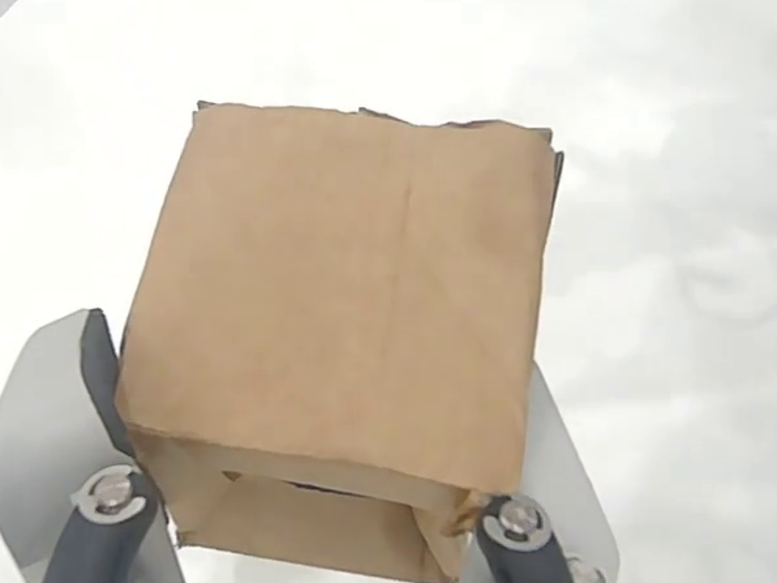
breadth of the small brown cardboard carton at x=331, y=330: 71 millimeters
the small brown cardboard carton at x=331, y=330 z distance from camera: 109 millimeters
